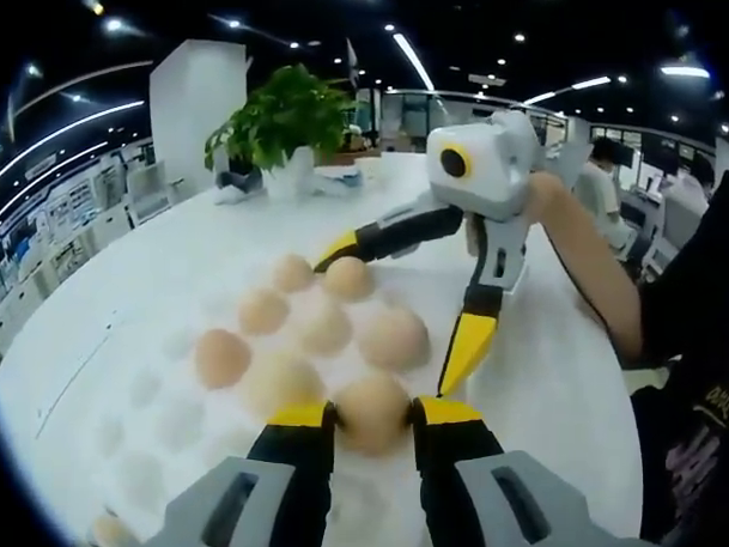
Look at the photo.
Identify whichever of the surface at (378,329) and the potted plant at (284,116) lies farther from the camera. the potted plant at (284,116)
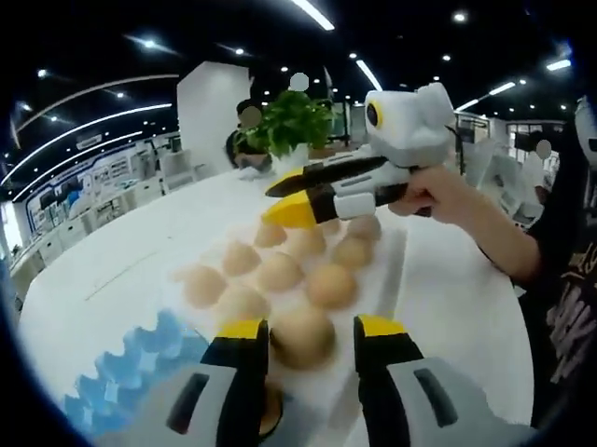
Identify whichever of the surface at (194,106) and the surface at (195,197) lies farther from the camera. the surface at (194,106)
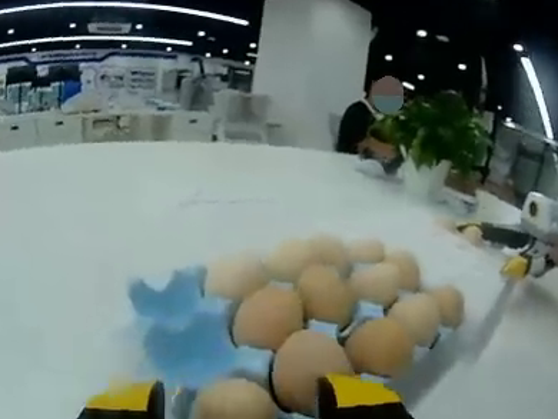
Identify whichever of the potted plant at (435,120) and the surface at (437,40) lies farther from the camera. the surface at (437,40)
